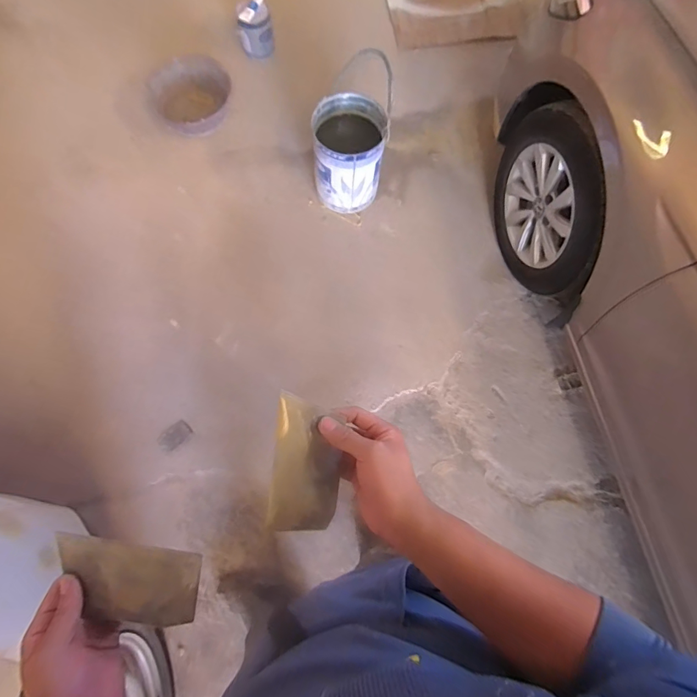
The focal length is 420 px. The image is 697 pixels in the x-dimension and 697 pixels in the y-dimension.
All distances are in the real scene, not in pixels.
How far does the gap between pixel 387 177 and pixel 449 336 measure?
0.749 m

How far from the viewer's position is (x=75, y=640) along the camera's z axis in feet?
1.246

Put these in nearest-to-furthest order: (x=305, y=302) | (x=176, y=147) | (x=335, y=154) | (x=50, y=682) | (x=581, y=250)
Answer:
(x=50, y=682) → (x=581, y=250) → (x=335, y=154) → (x=305, y=302) → (x=176, y=147)

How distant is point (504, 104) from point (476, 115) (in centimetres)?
31.5

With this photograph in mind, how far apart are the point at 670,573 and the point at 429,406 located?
0.873 meters

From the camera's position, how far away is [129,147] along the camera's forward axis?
6.237 feet

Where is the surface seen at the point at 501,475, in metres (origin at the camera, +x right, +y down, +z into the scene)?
(0.566, 0.472, 1.562)

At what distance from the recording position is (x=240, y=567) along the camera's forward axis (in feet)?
4.842

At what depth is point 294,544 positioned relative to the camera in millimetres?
1491

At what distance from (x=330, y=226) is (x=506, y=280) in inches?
29.93

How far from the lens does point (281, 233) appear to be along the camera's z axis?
1.726 m

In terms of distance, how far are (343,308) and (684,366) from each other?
3.528 ft

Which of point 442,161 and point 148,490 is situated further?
point 442,161

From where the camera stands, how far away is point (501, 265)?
1.734 m

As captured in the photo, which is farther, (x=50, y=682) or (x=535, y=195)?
(x=535, y=195)

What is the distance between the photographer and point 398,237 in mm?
1721

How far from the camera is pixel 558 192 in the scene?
1348 mm

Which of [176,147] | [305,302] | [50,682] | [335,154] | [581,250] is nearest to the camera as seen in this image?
[50,682]

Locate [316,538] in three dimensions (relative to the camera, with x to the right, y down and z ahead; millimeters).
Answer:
(-112, 675, 1496)

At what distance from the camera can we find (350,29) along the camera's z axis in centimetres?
191.6

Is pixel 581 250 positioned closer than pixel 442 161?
Yes

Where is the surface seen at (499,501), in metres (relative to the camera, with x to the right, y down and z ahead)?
(0.529, 0.534, 1.476)

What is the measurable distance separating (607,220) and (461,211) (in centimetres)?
69.3
